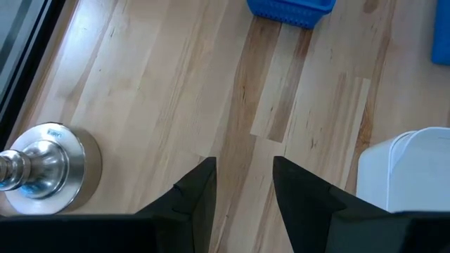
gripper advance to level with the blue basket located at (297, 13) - 0.22 meters
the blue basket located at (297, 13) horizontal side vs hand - right
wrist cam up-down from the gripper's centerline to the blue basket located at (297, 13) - up by 0.09 meters
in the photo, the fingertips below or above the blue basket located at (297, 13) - below
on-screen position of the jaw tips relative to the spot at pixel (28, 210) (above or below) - above
